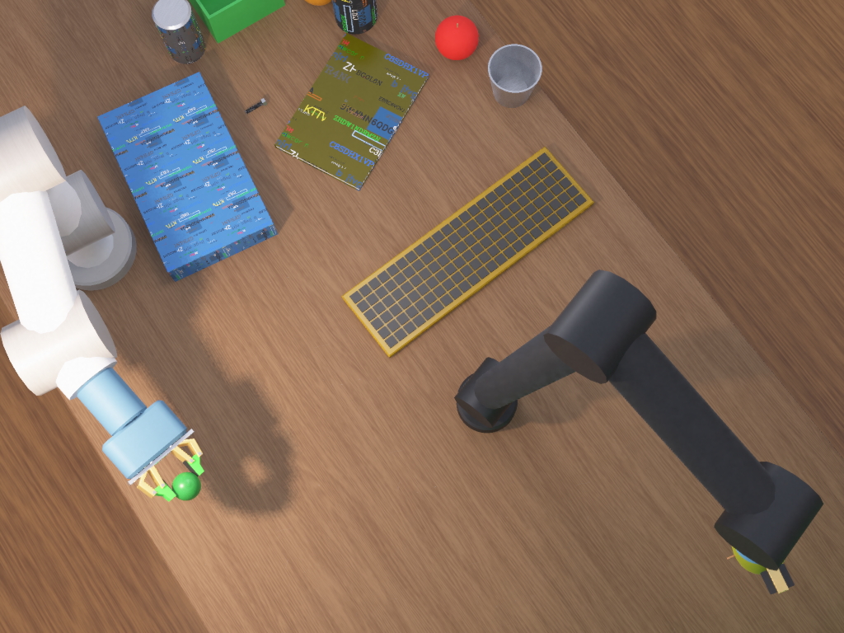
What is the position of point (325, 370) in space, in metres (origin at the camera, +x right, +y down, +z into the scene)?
(-0.156, 0.088, 1.699)

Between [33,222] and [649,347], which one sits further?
[33,222]

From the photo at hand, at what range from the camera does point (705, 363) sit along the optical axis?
1695mm

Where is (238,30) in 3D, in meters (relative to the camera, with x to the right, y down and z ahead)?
(-0.327, -0.509, 1.862)

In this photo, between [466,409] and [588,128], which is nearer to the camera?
[466,409]

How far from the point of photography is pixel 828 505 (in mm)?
1633

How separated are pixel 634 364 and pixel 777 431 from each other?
0.798 metres

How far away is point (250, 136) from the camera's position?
1.810 m

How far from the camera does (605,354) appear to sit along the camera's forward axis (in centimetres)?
95.1

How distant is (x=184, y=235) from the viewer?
5.602 feet

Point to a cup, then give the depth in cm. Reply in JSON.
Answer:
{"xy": [513, 74], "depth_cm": 182.8}

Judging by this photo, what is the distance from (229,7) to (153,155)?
0.288 meters

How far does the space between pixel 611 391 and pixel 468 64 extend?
2.062 ft

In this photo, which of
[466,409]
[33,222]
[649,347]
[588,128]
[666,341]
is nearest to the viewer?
[649,347]

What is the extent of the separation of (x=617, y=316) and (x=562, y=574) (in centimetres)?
76.7

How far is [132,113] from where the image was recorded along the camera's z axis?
5.796 ft

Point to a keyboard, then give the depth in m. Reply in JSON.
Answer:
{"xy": [466, 251], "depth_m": 1.732}

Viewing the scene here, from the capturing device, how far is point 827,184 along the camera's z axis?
2623 millimetres

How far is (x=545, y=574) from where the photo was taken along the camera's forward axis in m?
1.610
